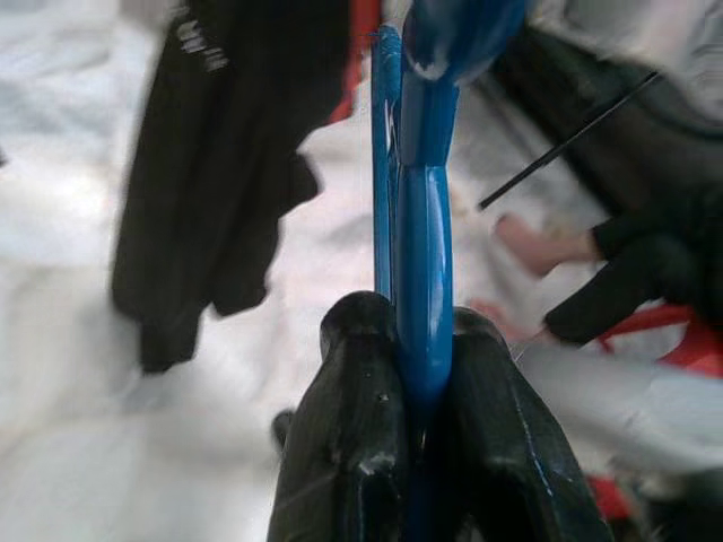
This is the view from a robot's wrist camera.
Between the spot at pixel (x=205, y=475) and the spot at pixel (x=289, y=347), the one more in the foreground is the spot at pixel (x=205, y=475).
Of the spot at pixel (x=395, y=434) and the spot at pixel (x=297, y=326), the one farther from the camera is the spot at pixel (x=297, y=326).
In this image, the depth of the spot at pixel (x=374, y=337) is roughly 75mm.
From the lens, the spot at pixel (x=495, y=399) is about 65mm away.
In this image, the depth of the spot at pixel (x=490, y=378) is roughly 67mm.
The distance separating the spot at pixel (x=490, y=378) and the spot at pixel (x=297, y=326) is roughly 837mm.
